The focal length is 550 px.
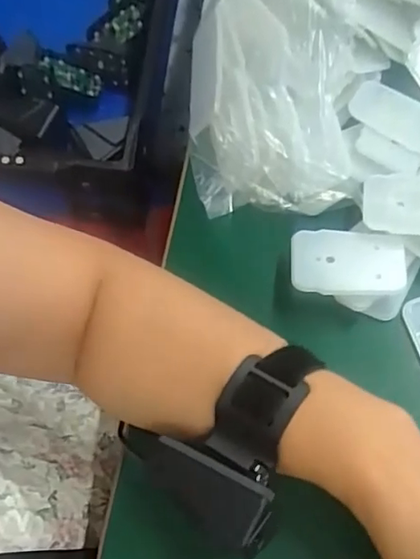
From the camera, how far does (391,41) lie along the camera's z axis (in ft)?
1.242

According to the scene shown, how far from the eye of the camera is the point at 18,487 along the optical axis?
1.104ft

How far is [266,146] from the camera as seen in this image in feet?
1.141

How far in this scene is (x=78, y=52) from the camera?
0.630 m

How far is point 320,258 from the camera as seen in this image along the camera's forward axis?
12.80 inches

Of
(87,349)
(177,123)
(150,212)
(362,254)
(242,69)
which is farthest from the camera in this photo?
(177,123)

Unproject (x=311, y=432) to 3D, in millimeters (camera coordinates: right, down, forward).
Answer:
(45, 68, 229)

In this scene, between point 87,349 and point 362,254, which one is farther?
point 362,254

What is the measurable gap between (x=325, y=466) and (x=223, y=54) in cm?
26.5

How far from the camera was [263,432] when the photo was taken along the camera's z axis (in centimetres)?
23.9

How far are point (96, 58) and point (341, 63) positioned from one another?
1.114ft

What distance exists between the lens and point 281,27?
1.229 feet

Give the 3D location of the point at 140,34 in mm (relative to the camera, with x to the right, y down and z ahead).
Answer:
(-67, -250, 647)

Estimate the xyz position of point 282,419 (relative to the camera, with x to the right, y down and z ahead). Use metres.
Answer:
(0.033, 0.063, 0.235)

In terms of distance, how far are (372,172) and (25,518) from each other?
30.0 centimetres

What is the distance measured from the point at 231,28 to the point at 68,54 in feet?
1.037

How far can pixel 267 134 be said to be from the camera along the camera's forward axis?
0.347 metres

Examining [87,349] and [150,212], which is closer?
[87,349]

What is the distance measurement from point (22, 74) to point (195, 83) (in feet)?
0.899

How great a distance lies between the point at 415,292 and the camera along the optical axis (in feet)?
1.082

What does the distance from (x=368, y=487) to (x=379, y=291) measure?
131 millimetres

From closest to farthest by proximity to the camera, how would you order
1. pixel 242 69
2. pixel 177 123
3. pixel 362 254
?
pixel 362 254 < pixel 242 69 < pixel 177 123

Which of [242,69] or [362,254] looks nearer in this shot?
[362,254]
